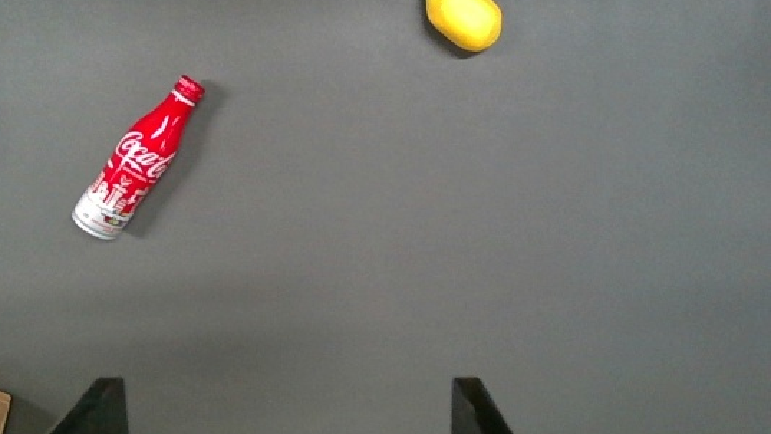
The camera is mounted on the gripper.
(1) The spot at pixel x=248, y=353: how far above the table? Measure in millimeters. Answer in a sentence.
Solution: Its height is 0 mm.
